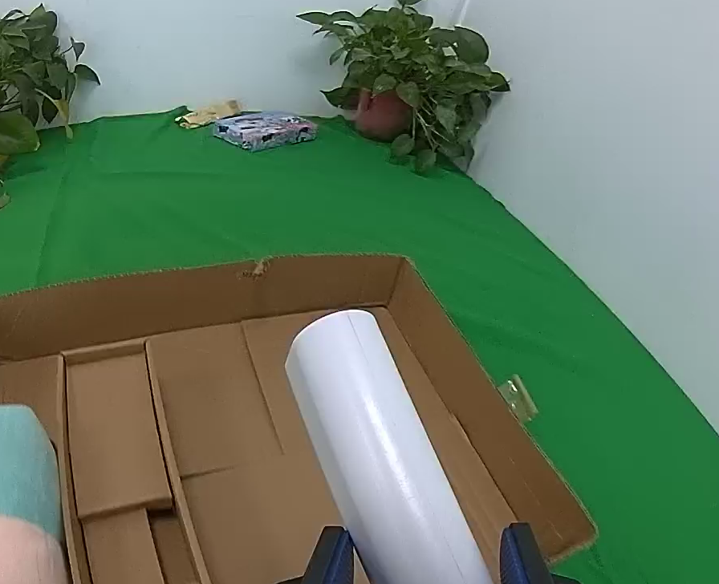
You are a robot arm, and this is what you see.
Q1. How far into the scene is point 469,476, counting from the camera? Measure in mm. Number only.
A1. 446

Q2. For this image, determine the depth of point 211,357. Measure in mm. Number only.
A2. 506

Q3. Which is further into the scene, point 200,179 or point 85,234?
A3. point 200,179

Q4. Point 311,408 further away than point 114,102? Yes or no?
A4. no

